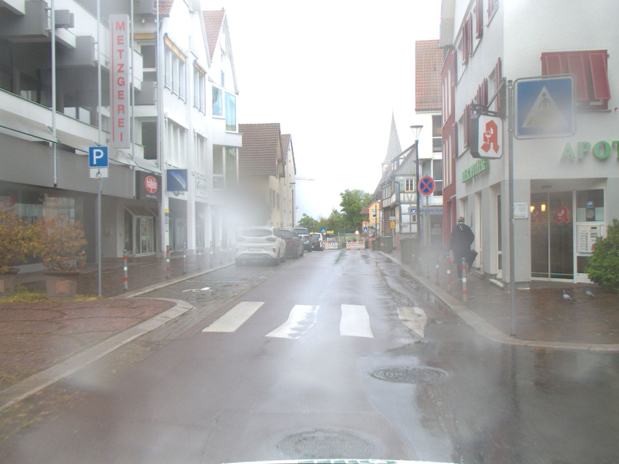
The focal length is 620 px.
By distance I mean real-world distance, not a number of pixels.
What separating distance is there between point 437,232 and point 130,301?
35241 mm

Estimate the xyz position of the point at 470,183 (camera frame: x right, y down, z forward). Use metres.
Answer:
(5.23, -1.51, 20.19)

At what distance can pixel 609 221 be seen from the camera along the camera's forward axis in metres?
14.1

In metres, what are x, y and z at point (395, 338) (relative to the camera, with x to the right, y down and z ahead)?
(1.24, 1.45, 8.94)

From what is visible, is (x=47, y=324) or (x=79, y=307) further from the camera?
(x=79, y=307)

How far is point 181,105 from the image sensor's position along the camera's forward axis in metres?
32.8

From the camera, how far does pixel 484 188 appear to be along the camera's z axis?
57.2 ft

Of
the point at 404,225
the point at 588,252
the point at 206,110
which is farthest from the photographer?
the point at 404,225

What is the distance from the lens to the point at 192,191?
112 ft

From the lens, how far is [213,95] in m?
38.5

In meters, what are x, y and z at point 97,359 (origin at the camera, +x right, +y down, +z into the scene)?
(-2.43, 1.40, 7.19)

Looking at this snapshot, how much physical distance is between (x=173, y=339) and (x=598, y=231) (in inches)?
405

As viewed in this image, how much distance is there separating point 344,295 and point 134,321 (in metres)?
5.22

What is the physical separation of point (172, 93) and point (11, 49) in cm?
2650

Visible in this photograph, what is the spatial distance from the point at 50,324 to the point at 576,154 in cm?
1123

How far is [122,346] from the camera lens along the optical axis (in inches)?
319

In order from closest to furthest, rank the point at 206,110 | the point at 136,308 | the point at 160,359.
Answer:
the point at 160,359 → the point at 136,308 → the point at 206,110

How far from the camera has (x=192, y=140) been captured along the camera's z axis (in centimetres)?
3421

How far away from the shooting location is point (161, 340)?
8.56m

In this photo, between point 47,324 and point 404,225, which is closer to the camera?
point 47,324

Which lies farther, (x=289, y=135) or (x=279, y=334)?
(x=289, y=135)

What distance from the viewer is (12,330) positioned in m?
9.17

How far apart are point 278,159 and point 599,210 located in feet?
164
